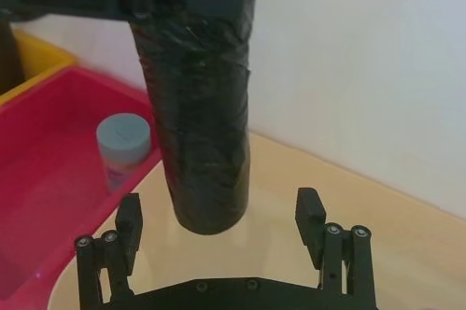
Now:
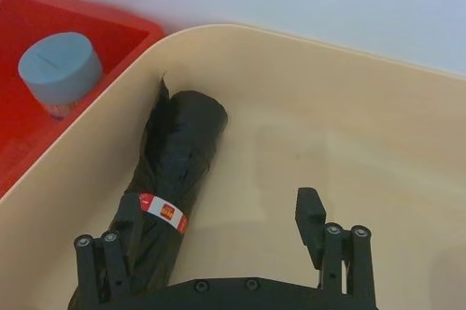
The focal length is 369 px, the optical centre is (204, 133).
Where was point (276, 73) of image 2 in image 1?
[267, 163]
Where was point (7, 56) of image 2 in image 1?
[55, 114]
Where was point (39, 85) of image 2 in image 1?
[113, 150]
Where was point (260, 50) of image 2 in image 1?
[259, 147]
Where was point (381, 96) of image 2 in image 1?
[332, 188]
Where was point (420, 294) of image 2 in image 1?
out of view
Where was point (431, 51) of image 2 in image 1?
[362, 167]
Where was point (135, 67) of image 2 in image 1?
hidden
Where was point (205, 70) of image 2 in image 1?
hidden
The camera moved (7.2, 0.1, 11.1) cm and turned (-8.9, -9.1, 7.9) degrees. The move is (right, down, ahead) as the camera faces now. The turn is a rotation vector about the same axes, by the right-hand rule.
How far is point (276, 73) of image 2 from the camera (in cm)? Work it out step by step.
In image 1: (267, 163)
Lens distortion: small
Corrected for the turn = (267, 163) rotated by (8.9, 9.1, -7.9) degrees = (329, 92)
Shift in x = 329 - 276 = 53 px
Pixels from centre = 329 - 204 = 125 px
Depth = (focal length * move right - pixels from centre * move ahead) / shift = (369 * 7.2 - 125 * 11.1) / 53 = (2656.8 - 1387.5) / 53 = 1269.3 / 53 = 23.9 cm
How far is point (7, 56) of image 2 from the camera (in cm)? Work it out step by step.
In image 1: (55, 114)
Lens distortion: small
Corrected for the turn = (55, 114) rotated by (8.9, 9.1, -7.9) degrees = (113, 74)
Shift in x = 113 - 7 = 106 px
Pixels from centre = 113 - 204 = -91 px
Depth = (focal length * move right - pixels from centre * move ahead) / shift = (369 * 7.2 - (-91) * 11.1) / 106 = (2656.8 - (-1010.1)) / 106 = 3666.9 / 106 = 34.6 cm
